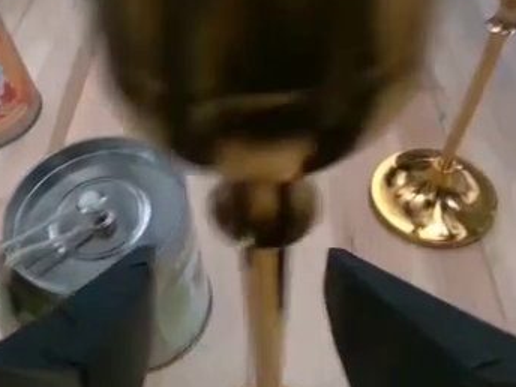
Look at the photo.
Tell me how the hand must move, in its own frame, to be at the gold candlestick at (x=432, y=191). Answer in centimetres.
Right by 12.0 cm, then down by 4.2 cm, then forward by 15.6 cm.
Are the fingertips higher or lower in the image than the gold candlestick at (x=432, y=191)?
Lower.
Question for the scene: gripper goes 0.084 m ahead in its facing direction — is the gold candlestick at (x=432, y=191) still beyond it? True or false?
True.
